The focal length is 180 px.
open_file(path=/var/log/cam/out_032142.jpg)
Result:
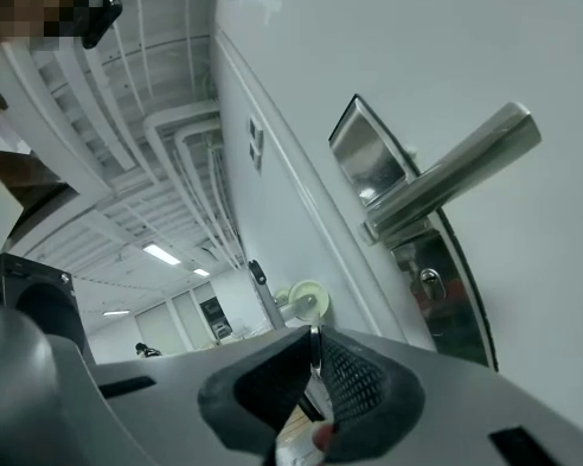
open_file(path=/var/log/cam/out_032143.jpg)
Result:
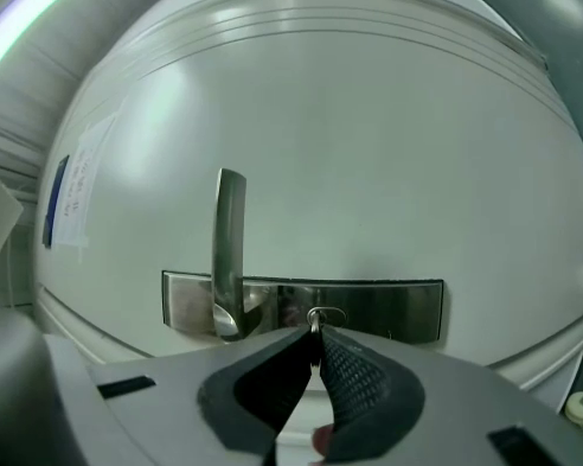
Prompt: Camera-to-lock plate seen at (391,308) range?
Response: 14.8 cm

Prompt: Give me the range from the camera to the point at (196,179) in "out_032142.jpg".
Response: 160.0 cm

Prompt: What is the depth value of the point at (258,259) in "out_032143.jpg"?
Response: 18.7 cm

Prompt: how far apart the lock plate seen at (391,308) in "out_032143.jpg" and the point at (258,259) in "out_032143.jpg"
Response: 14.3 cm

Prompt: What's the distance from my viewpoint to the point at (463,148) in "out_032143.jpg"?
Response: 15.9 cm

